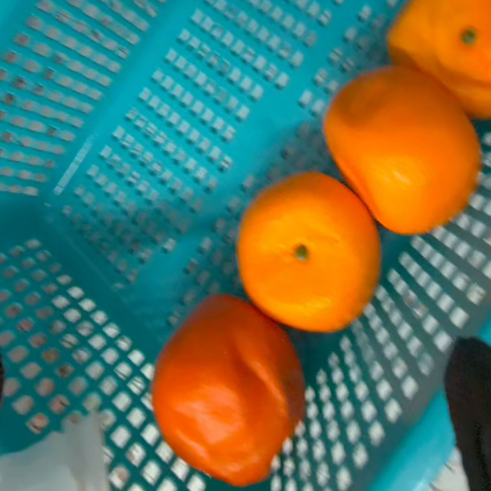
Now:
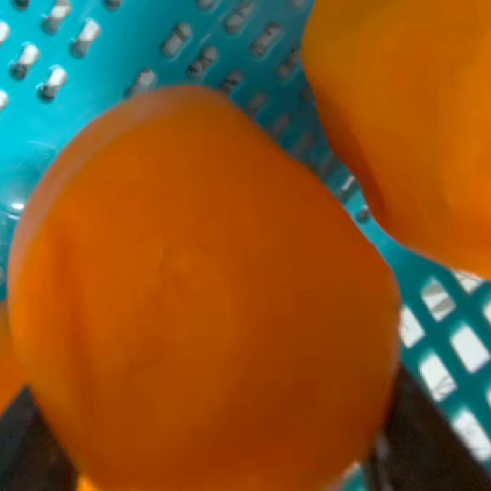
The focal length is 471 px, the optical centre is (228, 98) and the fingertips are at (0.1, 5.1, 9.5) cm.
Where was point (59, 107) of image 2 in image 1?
[282, 93]
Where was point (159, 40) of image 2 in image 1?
[328, 58]
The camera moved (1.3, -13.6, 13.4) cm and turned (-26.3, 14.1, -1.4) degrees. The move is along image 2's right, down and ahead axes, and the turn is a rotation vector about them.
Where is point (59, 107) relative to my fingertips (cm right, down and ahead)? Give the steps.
In image 1: (282, 93)
Lens distortion: small
With the camera's turn undone = (282, 93) rotated by (26.3, -14.1, 1.4) degrees = (166, -142)
Disparity in y = -142 - 107 = -249 px
Pixels from centre = -142 - 98 = -240 px
Depth = (focal length · move down - pixels from centre · move ahead) / disparity = (471 · (-13.6) - (-240) · 13.4) / (-249) = (-6405.6 - (-3216)) / (-249) = -3189.6 / (-249) = 12.8 cm
Right of the camera = (x - centre x) · depth / focal length = (59 - 228) · 12.8 / 471 = -4.6 cm
Down from the camera = (y - centre y) · depth / focal length = (107 - 98) · 12.8 / 471 = 0.2 cm
From the fingertips = (right, down, depth) - fingertips = (-4.6, 0.2, 12.8) - (0.1, 5.1, 9.5) = (-4.7, -4.9, 3.3) cm
Would the fingertips close on that exact spot? no
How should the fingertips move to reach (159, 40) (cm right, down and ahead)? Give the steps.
In image 1: (328, 58)
Lens distortion: small
With the camera's turn undone = (328, 58) rotated by (26.3, -14.1, 1.4) degrees = (219, -182)
Disparity in y = -182 - 40 = -222 px
Pixels from centre = -182 - 98 = -280 px
Depth = (focal length · move down - pixels from centre · move ahead) / disparity = (471 · (-13.6) - (-280) · 13.4) / (-222) = (-6405.6 - (-3752)) / (-222) = -2653.6 / (-222) = 12.0 cm
Right of the camera = (x - centre x) · depth / focal length = (159 - 228) · 12.0 / 471 = -1.8 cm
Down from the camera = (y - centre y) · depth / focal length = (40 - 98) · 12.0 / 471 = -1.5 cm
From the fingertips = (right, down, depth) - fingertips = (-1.8, -1.5, 12.0) - (0.1, 5.1, 9.5) = (-1.9, -6.6, 2.5) cm
Would the fingertips close on that exact spot? no
